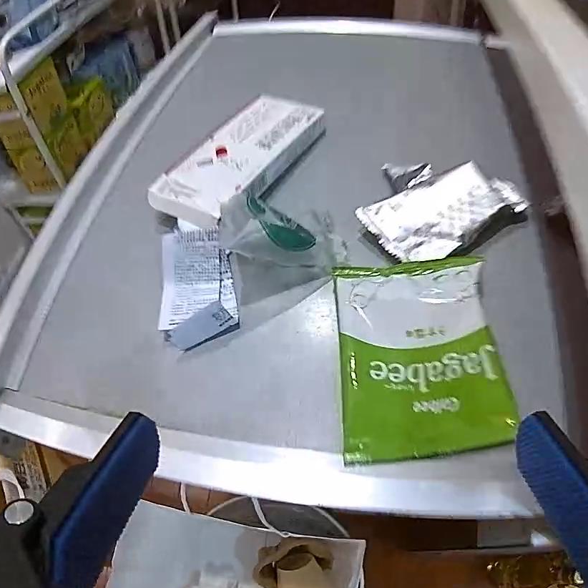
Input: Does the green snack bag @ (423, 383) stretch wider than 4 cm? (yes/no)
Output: yes
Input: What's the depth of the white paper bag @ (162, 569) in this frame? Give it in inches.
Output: 17.0
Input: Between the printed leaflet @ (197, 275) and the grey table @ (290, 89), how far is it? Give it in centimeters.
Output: 24.5
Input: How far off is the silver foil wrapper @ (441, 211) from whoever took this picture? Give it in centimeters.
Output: 28.9
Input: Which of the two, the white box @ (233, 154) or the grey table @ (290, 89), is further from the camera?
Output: grey table
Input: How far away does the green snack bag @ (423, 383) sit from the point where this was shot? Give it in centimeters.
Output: 23.3
